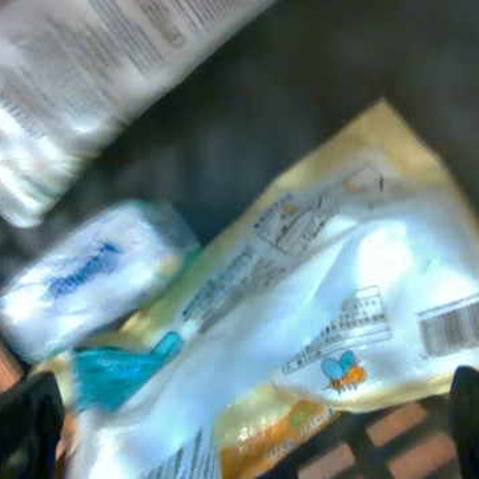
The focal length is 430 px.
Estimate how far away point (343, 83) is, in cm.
19.6
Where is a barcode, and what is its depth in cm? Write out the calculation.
Position in the image: (457, 325)
Edges: (451, 304), (463, 349)
Span in the image = sqrt((463 - 451)**2 + (349 - 304)**2) = 47 px
Real span ~ 1.7 cm
Distance from the camera = focal length * real span / span in the image = 430 * 1.7 / 47 = 15.6 cm
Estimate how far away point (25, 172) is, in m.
0.178
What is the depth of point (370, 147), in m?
0.193
